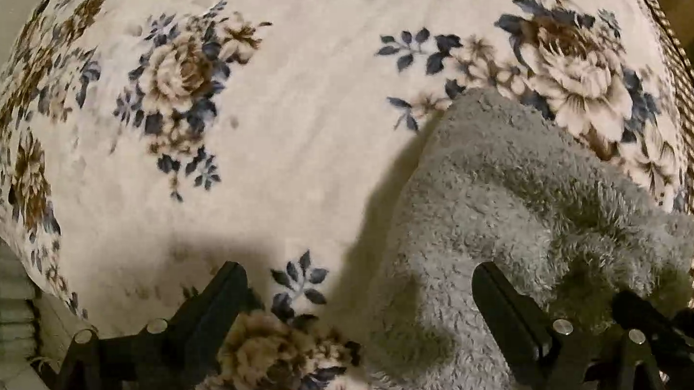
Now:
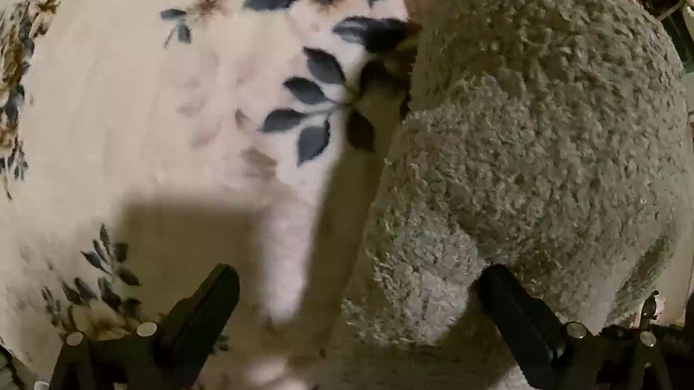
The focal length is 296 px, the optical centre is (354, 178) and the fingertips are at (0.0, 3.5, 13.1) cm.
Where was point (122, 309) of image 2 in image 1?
[291, 322]
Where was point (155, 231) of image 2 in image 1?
[359, 267]
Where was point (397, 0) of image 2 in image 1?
[555, 136]
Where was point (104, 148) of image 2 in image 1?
[329, 192]
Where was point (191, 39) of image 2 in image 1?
[418, 130]
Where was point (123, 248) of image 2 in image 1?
[322, 274]
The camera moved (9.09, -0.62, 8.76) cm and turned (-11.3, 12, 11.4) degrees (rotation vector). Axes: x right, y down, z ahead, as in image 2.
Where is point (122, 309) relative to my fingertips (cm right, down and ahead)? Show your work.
Match in image 1: (291, 322)
Lens distortion: too large to triangulate
Estimated depth: about 15.5 cm
Right of the camera: about -17.6 cm
Down from the camera: about 9.9 cm
From the fingertips = (right, down, depth) - fingertips = (-17.6, 9.9, 15.5) - (0.0, 3.5, 13.1) = (-17.6, 6.4, 2.4) cm
Between the fingers? no
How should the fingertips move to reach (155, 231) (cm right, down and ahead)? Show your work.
Match in image 1: (359, 267)
Lens distortion: too large to triangulate
Estimated depth: about 14.7 cm
Right of the camera: about -12.0 cm
Down from the camera: about 3.2 cm
From the fingertips = (right, down, depth) - fingertips = (-12.0, 3.2, 14.7) - (0.0, 3.5, 13.1) = (-12.0, -0.3, 1.6) cm
Between the fingers? no
